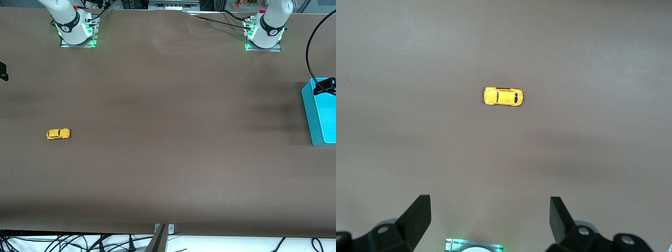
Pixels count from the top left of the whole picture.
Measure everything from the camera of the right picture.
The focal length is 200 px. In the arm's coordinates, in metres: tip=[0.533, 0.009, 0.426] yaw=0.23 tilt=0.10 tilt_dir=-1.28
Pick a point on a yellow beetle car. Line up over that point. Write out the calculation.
Yellow beetle car: at (503, 96)
Spot straight below the gripper: (499, 115)
Error right in the image ≈ 0.012 m
Error up in the image ≈ 0.056 m
Image right, in the arm's axes = (cos(yaw), sin(yaw)) = (cos(0.23), sin(0.23)) = (0.974, 0.228)
Image up, in the arm's axes = (-sin(yaw), cos(yaw)) = (-0.228, 0.974)
Move = error right × image right + error up × image up = 0.012 × (0.974, 0.228) + 0.056 × (-0.228, 0.974) = (-0.001, 0.057) m
Target = tip + move = (0.533, 0.009) + (-0.001, 0.057) = (0.532, 0.066) m
Distance to move = √((-0.001)² + 0.057²) = 0.057 m
Already lined up (within 0.02 m)? 0.057 ≥ 0.02, so no
